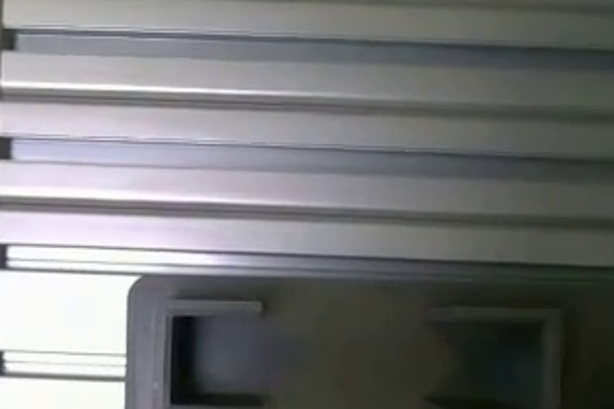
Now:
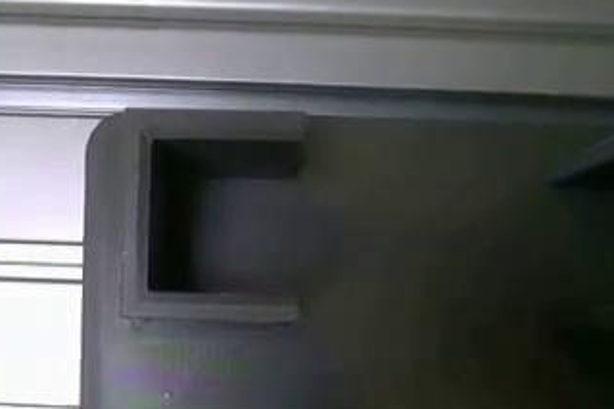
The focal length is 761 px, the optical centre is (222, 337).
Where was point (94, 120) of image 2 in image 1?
[132, 277]
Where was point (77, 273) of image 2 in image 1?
[121, 373]
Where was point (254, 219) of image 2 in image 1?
[234, 343]
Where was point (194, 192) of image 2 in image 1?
[196, 326]
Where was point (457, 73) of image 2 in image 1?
[366, 246]
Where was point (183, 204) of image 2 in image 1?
[189, 334]
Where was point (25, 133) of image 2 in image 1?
[86, 284]
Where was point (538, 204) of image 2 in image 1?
[416, 333]
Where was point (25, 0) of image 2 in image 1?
[86, 198]
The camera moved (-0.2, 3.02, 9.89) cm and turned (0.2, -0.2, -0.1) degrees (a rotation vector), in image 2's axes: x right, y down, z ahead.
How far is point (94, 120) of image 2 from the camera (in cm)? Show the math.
In image 1: (132, 277)
Lens distortion: small
Corrected for the turn = (132, 277) rotated by (-0.2, 0.2, 0.1) degrees = (135, 280)
Shift in y = 280 − 120 = 160 px
Pixels from centre = 280 − 337 = -57 px
Depth = (focal length × move down − pixels from centre × move ahead) / shift = (761 × 3.02 − (-57) × 9.89) / 160 = (2298.22 − (-563.73)) / 160 = 2861.95 / 160 = 17.9 cm
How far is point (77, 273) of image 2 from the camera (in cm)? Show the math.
In image 1: (121, 373)
Lens distortion: small
Corrected for the turn = (121, 373) rotated by (-0.2, 0.2, 0.1) degrees = (124, 375)
Shift in y = 375 − 273 = 102 px
Pixels from centre = 375 − 337 = 38 px
Depth = (focal length × move down − pixels from centre × move ahead) / shift = (761 × 3.02 − 38 × 9.89) / 102 = (2298.22 − 375.82) / 102 = 1922.4 / 102 = 18.8 cm
